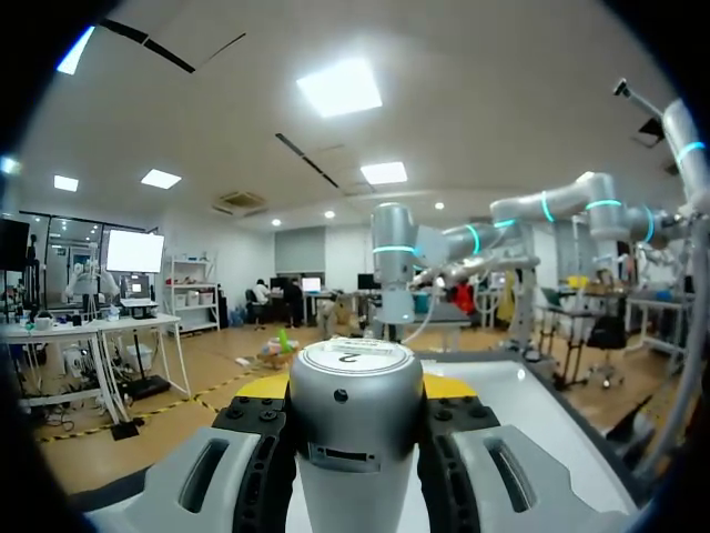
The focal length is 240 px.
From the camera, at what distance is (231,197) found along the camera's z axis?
145.53 inches

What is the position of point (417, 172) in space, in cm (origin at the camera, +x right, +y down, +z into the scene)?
(85.8, -153.6, 323.5)

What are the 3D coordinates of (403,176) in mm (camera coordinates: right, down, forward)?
(651, -1507, 3330)

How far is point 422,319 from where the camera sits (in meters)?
1.663

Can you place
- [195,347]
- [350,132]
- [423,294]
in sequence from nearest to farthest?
1. [423,294]
2. [350,132]
3. [195,347]

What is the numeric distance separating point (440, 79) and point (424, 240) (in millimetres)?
1823

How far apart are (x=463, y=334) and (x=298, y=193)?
390.9 centimetres

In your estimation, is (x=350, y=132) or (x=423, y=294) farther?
(x=350, y=132)

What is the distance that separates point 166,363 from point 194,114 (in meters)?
2.878

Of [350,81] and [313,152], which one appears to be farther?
[313,152]

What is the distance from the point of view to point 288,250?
594.4 cm

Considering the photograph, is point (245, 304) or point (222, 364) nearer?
point (222, 364)

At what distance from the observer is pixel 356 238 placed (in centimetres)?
561.0

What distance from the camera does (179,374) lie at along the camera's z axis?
73.76 inches

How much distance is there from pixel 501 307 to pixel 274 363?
4.005 metres

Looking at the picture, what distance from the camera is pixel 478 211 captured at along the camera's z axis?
4612 millimetres

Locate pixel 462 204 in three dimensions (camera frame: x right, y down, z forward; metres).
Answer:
(2.048, -1.411, 4.296)

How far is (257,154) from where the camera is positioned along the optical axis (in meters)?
2.500

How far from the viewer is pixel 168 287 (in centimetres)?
335.7

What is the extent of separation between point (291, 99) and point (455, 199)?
134.49 inches

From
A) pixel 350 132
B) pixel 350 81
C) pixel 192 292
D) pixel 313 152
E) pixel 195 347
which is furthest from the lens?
pixel 192 292

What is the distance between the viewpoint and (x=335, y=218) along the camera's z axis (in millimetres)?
5258

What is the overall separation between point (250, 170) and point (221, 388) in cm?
280.8
